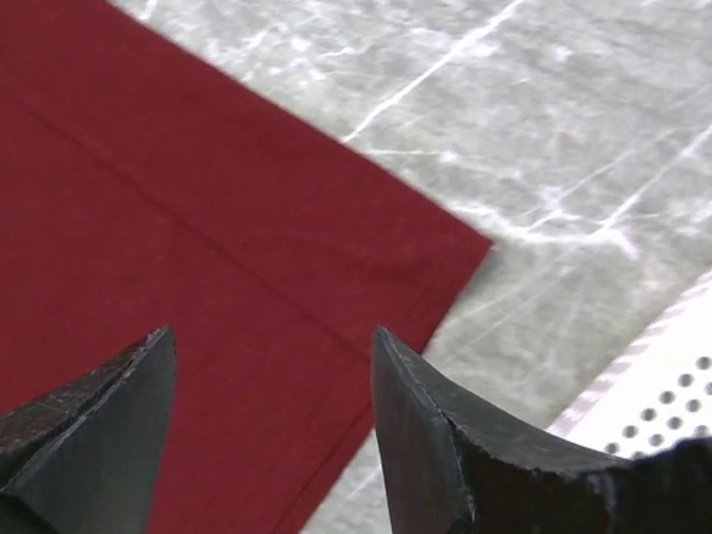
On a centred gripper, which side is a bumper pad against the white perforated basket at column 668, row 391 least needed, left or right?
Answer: left
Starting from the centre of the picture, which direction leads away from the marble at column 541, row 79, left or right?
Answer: left
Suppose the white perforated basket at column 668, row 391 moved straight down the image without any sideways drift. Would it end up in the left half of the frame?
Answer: no
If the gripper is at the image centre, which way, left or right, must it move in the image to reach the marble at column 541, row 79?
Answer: right
